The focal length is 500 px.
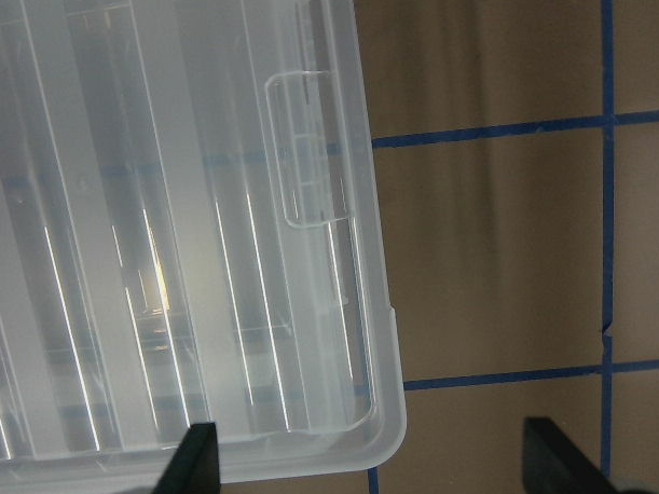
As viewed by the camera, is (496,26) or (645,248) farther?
(645,248)

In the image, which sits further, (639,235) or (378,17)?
(639,235)

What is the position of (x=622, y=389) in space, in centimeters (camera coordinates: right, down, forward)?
(29.3, 14.3, 49.3)

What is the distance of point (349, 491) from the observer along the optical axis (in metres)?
0.52

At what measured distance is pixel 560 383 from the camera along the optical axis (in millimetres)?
493

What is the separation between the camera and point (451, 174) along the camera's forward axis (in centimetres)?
45.8

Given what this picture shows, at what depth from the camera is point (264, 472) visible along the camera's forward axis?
1.083 ft

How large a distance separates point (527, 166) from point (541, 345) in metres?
0.17

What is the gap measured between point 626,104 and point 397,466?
412 millimetres

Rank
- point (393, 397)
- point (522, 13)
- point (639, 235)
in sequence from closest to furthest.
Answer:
point (393, 397)
point (522, 13)
point (639, 235)

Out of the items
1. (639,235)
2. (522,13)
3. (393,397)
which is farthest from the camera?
(639,235)

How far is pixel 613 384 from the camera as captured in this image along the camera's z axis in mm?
492

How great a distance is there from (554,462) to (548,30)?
41.6 cm

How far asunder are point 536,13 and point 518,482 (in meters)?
0.46

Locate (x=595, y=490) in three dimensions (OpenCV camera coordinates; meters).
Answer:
(0.059, 0.054, 0.109)

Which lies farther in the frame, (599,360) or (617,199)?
(599,360)

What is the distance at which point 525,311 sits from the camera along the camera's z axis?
0.48 metres

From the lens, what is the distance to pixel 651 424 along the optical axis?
1.635 ft

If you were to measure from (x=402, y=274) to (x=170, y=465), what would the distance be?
1.223 feet

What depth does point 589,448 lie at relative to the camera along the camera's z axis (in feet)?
1.66

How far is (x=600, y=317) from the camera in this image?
0.48m

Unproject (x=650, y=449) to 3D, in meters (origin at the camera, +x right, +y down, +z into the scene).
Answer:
(0.329, 0.207, 0.504)

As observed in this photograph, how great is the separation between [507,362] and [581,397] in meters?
0.09
